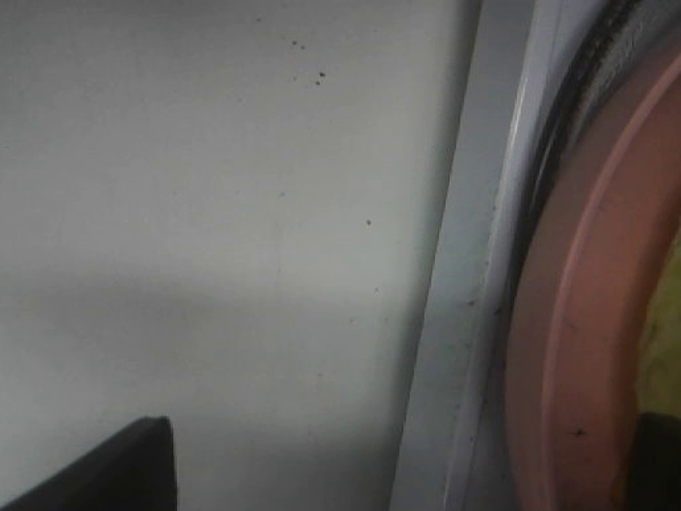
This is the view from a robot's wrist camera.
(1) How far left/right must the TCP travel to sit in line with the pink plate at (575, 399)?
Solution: Right by 5.0 cm
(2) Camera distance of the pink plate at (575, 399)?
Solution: Around 18.8 cm
